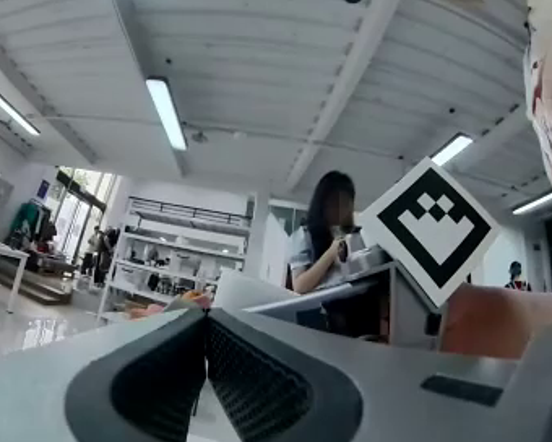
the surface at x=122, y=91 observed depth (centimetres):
224.2
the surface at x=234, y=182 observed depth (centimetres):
423.0
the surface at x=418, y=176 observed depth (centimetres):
15.2
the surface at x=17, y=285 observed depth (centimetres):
180.1
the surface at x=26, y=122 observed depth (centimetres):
213.4
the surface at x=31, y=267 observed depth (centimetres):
332.1
